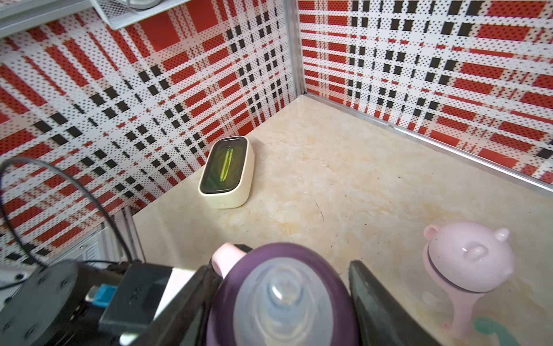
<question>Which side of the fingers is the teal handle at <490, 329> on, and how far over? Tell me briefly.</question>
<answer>25.0 centimetres to the right or so.</answer>
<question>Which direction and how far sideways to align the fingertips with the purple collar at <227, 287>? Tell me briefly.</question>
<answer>From here, 2.1 centimetres to the left.</answer>
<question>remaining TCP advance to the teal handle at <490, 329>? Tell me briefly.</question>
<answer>6.6 centimetres or so.</answer>
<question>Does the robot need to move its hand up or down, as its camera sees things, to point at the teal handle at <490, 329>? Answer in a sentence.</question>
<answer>Move down in the image.</answer>
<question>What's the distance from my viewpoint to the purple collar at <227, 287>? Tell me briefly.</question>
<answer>Estimated at 7.8 centimetres.</answer>
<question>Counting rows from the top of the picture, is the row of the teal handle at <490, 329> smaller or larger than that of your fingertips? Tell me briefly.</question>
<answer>The row number is larger for the teal handle at <490, 329>.</answer>
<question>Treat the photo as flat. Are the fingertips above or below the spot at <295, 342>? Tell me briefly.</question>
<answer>The fingertips appear above the spot at <295, 342> in the photo.</answer>
